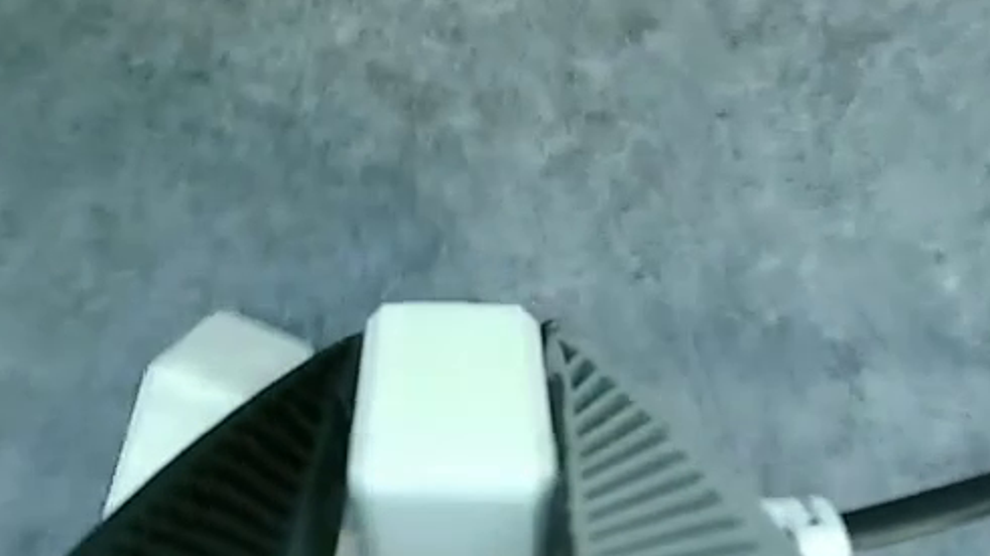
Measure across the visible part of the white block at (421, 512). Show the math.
Actual size ≈ 2.2 cm
Edge pixels: (353, 512), (545, 512)
Apparent size = 545 - 353 = 192 px
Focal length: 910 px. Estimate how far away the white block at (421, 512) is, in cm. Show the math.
Distance = focal length * actual size / apparent size = 910 * 2.2 / 192 = 10.4 cm
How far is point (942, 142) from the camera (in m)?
0.131
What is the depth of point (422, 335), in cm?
11.5
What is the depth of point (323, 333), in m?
0.154
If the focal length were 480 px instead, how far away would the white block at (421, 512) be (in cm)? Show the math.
Distance = focal length * actual size / apparent size = 480 * 2.2 / 192 = 5.5 cm
